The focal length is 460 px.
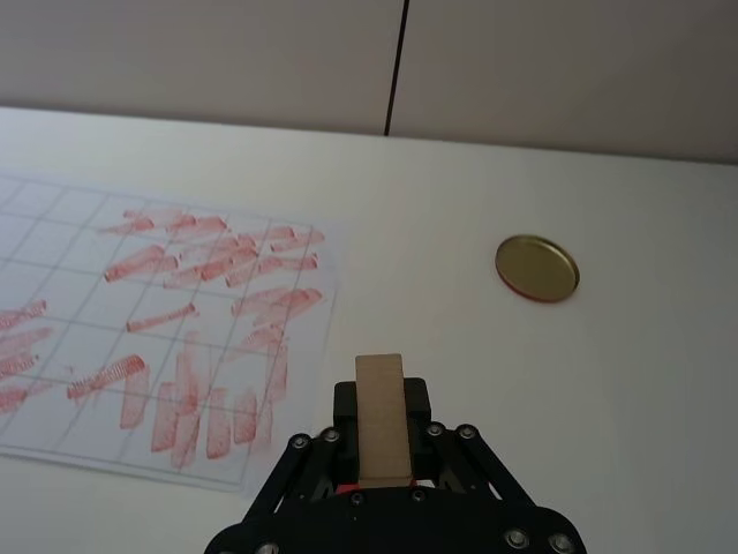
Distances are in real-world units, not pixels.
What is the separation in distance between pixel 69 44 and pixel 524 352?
1.482 ft

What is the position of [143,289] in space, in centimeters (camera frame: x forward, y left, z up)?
(31.6, 16.0, -0.9)

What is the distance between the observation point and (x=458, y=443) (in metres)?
0.142

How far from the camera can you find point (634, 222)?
0.432 metres

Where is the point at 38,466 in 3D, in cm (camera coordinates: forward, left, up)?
(24.2, 18.0, -10.2)

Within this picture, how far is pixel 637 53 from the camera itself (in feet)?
1.323

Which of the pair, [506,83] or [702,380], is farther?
[506,83]

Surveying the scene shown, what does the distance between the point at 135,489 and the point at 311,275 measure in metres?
0.175

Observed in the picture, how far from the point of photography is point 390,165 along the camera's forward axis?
0.431 m

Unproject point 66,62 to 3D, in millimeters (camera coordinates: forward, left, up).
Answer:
(395, 269, 189)

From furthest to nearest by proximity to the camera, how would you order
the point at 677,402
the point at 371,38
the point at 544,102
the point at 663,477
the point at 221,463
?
1. the point at 544,102
2. the point at 371,38
3. the point at 677,402
4. the point at 663,477
5. the point at 221,463

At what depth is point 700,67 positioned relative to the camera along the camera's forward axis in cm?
41.0

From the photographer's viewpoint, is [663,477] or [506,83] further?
[506,83]

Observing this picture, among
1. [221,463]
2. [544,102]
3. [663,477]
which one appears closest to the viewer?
[221,463]

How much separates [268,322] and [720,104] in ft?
1.548

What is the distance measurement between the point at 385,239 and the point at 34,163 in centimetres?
30.1

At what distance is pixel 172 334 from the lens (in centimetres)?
30.0

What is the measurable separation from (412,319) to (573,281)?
0.474 ft

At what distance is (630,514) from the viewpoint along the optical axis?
0.266m

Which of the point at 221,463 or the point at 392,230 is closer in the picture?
the point at 221,463

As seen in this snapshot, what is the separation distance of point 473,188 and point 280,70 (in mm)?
207

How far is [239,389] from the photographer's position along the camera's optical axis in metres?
0.284

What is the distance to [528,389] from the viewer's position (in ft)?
1.017
